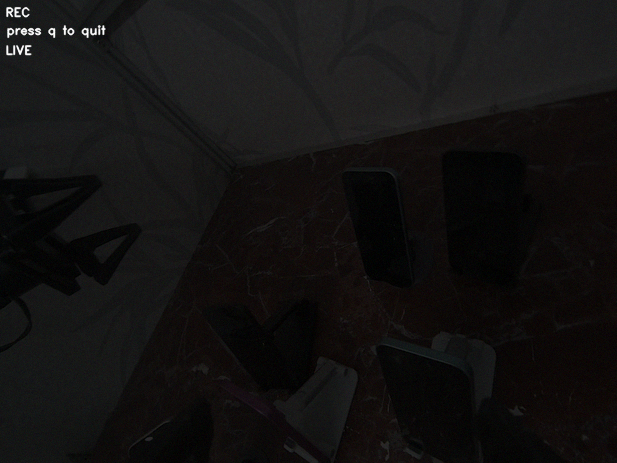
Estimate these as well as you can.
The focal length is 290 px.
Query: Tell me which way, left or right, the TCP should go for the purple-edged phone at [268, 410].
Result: Left, as far as I can tell.
